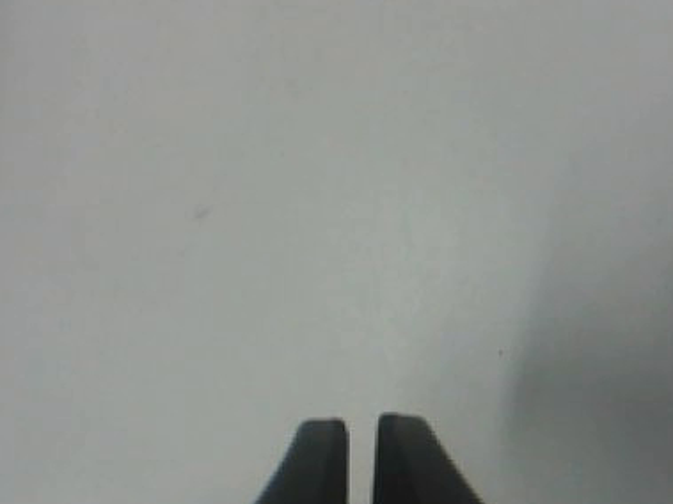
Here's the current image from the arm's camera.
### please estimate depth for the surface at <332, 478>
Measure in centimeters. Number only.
9.8

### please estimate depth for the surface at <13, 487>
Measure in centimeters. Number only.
22.9

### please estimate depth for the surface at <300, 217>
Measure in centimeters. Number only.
19.6

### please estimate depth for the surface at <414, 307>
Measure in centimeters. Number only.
18.7

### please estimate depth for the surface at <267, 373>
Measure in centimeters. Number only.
20.0

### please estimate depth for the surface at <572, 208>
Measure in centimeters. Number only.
17.6

